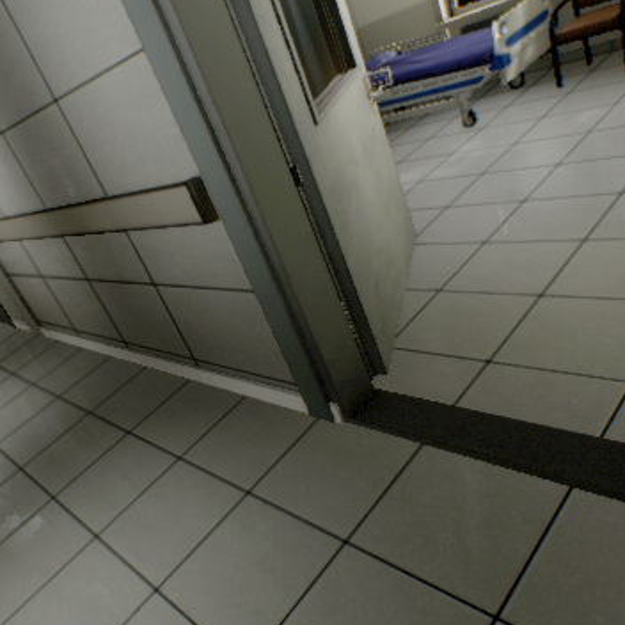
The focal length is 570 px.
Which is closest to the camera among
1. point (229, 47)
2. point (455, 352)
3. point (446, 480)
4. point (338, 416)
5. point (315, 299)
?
point (229, 47)

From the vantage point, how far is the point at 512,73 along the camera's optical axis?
4.99m

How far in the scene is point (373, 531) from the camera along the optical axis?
75.6 inches

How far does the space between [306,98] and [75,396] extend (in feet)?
8.01

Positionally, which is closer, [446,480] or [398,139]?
[446,480]

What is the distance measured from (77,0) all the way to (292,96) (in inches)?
33.3

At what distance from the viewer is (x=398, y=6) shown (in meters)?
6.62

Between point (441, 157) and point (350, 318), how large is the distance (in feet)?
9.82

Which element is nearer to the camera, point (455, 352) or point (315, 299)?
point (315, 299)

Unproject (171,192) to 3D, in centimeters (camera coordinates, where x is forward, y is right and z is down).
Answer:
(219, -57, -47)

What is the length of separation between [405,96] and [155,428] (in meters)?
4.00

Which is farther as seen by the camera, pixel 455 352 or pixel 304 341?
pixel 455 352

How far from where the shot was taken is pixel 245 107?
1.92 meters

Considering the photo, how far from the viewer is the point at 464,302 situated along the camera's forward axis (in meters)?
2.95

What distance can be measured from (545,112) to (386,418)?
3.66 metres

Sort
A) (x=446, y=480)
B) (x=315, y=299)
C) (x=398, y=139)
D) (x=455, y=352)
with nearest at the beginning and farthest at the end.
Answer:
(x=446, y=480), (x=315, y=299), (x=455, y=352), (x=398, y=139)

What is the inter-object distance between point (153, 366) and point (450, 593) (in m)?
2.33

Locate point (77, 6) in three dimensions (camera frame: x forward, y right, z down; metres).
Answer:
(1.95, -0.86, -1.11)

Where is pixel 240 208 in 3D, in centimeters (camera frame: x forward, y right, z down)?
(201, -27, -37)

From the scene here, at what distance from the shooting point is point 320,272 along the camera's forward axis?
2.24 meters

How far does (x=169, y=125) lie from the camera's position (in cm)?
203

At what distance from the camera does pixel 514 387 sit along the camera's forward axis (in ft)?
7.59

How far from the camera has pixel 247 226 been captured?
80.6 inches
